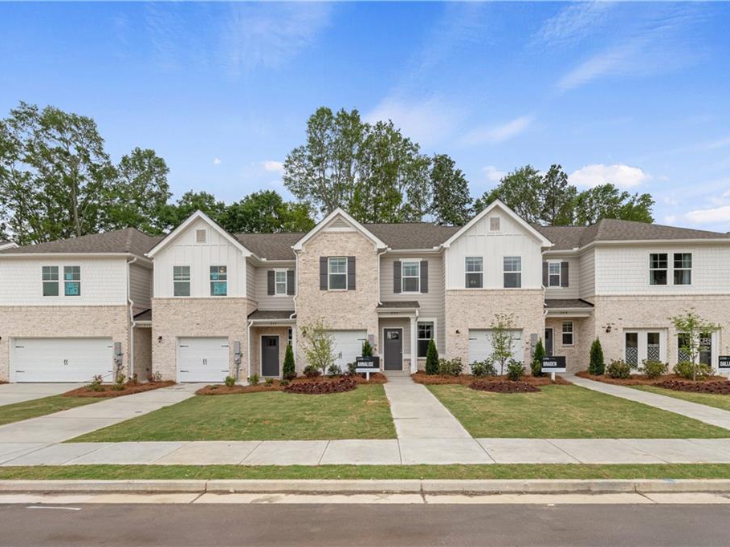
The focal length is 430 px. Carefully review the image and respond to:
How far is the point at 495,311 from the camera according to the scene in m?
20.0

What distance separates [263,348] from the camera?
21.2m

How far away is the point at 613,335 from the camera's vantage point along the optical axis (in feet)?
66.2

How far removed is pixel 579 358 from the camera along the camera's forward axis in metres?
21.5

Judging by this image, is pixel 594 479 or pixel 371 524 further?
pixel 594 479

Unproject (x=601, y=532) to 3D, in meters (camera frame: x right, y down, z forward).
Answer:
(2.98, 3.28, 5.40)

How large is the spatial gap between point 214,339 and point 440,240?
12.3m

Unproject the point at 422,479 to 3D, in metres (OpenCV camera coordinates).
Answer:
(0.92, 3.32, 6.88)

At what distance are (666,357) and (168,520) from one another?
22.1 m

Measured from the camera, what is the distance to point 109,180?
1557 inches

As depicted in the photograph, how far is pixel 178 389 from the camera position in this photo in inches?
707

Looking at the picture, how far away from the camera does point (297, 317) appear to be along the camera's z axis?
1980 centimetres

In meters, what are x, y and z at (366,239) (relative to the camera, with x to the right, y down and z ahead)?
(0.07, -1.61, 20.05)

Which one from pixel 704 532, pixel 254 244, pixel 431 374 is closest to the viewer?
pixel 704 532

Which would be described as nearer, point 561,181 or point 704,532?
point 704,532

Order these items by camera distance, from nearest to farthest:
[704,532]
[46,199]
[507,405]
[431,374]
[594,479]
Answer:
[704,532] < [594,479] < [507,405] < [431,374] < [46,199]

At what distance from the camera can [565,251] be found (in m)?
21.9

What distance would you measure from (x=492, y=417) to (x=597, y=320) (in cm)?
1167

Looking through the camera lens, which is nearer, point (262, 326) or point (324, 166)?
point (262, 326)

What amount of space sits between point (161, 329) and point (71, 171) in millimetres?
26435

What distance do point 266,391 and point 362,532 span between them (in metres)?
11.9

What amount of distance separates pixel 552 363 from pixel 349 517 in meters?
14.7

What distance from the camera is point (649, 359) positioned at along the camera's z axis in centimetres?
1968
